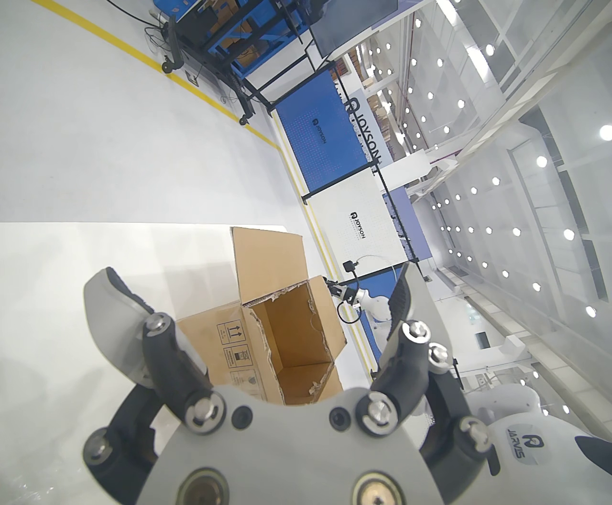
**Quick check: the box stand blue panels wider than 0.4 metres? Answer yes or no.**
Yes

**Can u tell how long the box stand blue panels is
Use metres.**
1.45 metres.

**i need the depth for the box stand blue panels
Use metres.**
The depth is 3.17 metres.

